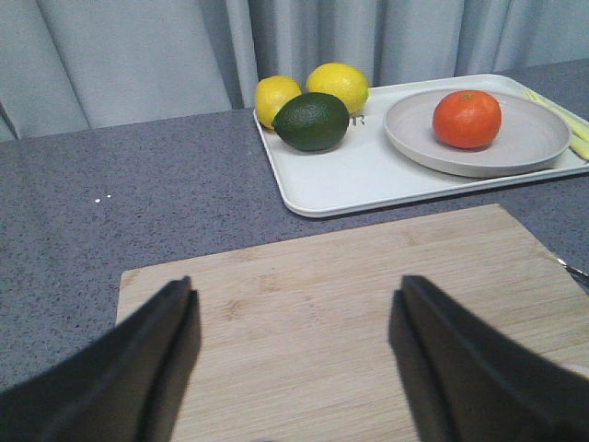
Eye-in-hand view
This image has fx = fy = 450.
### Compute the depth of the spot at pixel [425, 168] in camera coordinates.
about 47.5 centimeters

### Tell me how far into the scene the spot at pixel [294, 284] sits, measured from the camera.
about 33.1 centimeters

### In this picture, how far from the camera is the spot at pixel [270, 322]?
about 30.3 centimeters

### which is deeper the spot at pixel [127, 415] or the spot at pixel [547, 243]
the spot at pixel [547, 243]

### What's the distance to the spot at pixel [272, 63] from the camera position?
about 61.9 centimeters

### What's the z-distance of the spot at pixel [444, 416] from the camera?
about 9.3 centimeters

### Can you estimate how far the spot at pixel [444, 416] is from the spot at pixel [547, 243]?
about 33.5 centimeters

